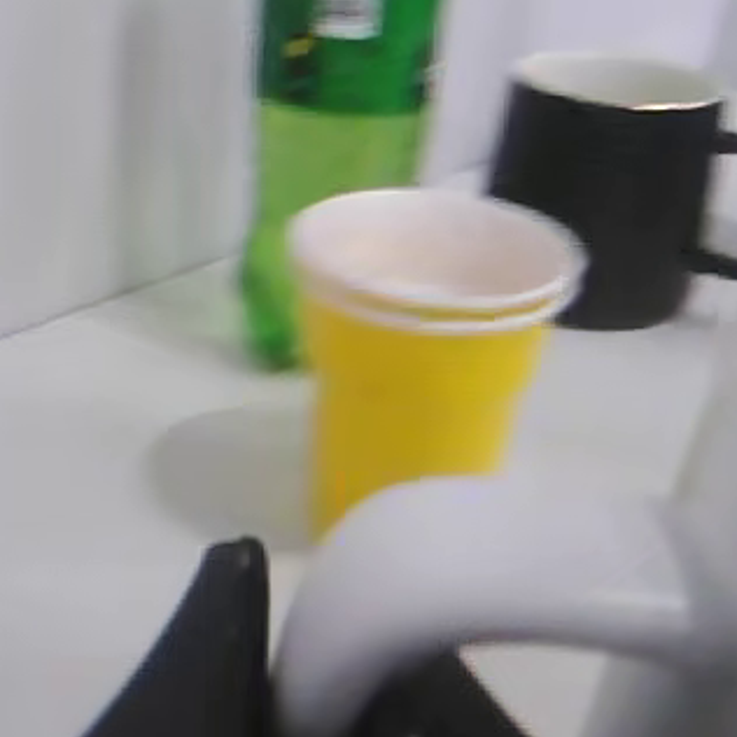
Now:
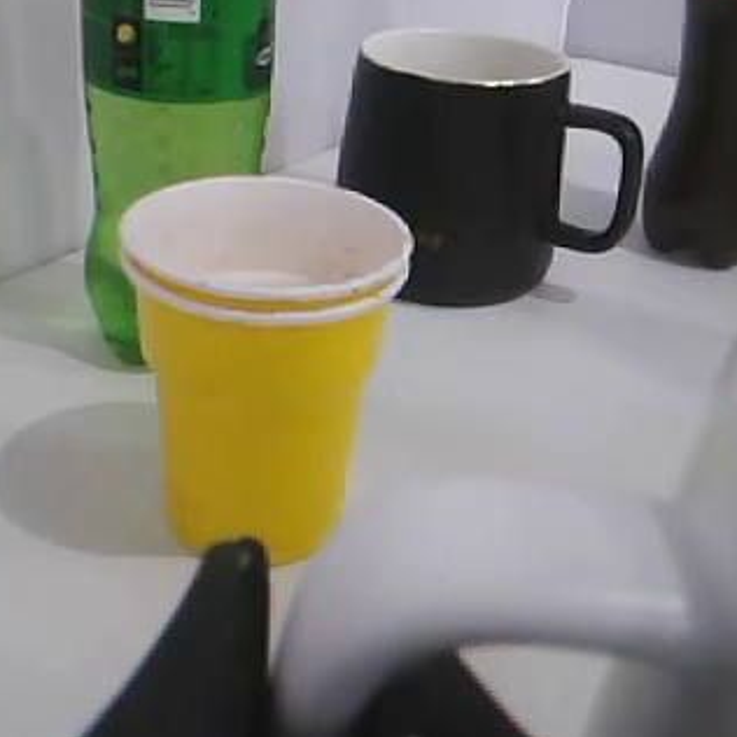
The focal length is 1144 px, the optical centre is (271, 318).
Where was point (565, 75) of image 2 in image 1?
[719, 103]
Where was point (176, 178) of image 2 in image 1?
[334, 190]
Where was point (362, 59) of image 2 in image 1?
[513, 83]
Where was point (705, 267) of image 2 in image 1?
out of view
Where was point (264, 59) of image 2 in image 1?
[426, 78]
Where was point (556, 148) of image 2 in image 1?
[708, 174]
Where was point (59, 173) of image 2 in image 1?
[212, 183]
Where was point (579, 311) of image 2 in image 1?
[728, 340]
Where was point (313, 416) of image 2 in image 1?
[469, 426]
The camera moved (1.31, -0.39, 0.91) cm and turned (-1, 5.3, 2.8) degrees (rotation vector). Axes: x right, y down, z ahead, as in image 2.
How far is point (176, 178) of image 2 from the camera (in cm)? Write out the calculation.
Same point in image 1: (334, 190)
Lens distortion: small
Without the rotation = (334, 190) rotated by (1, -5.3, -2.8) degrees = (221, 169)
Shift in x = 221 - 176 = 45 px
Pixels from centre = 221 - 271 = -50 px
Depth = (focal length * move right - pixels from centre * move ahead) / shift = (1144 * 1.31 - (-50) * 0.91) / 45 = (1498.64 - (-45.5)) / 45 = 1544.14 / 45 = 34.3 cm
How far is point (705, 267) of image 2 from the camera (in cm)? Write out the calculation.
Same point in image 1: out of view, so can't triangulate
Depth ~ 48.7 cm
